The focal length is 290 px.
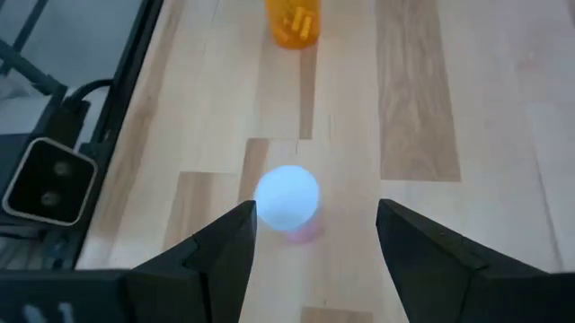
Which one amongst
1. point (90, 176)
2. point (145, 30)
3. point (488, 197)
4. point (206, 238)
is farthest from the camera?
point (145, 30)

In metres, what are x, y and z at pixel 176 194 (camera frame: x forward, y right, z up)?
(0.188, -0.075, -0.020)

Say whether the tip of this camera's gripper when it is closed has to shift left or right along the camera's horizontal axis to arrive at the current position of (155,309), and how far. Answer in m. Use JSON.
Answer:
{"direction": "left", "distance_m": 0.031}

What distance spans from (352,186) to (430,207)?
4.5 centimetres

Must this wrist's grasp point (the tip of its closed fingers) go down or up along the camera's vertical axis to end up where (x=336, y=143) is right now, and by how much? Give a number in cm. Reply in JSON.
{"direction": "up", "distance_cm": 3.1}

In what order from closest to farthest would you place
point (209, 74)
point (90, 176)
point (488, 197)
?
point (488, 197) < point (90, 176) < point (209, 74)

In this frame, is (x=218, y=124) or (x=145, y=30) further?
(x=145, y=30)

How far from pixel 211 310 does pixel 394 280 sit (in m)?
0.06

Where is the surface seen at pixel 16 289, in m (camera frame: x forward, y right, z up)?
(0.036, -0.034, -0.016)

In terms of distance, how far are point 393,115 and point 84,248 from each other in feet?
0.71

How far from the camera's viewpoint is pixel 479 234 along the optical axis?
6.12 inches

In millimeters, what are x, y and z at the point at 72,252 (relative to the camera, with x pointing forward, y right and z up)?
(180, -137, -56)

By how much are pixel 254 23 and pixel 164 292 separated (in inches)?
9.12

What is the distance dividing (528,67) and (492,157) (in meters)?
0.07

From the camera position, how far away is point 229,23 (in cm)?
23.8

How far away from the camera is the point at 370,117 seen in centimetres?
19.0

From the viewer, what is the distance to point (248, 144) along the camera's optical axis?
7.67 inches

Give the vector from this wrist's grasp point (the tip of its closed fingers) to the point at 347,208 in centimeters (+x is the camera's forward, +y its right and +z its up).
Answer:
(6.1, 2.2, -0.8)

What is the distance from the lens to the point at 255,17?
0.778 feet

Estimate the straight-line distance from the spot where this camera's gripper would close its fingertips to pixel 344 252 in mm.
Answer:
64

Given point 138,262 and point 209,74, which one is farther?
point 209,74

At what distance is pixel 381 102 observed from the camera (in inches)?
7.60

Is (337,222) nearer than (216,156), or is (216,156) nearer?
(337,222)

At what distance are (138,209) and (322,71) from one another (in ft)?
0.51

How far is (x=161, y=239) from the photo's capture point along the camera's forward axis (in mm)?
179

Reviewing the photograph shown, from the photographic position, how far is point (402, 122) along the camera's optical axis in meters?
0.19

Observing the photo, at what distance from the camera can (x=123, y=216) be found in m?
0.19
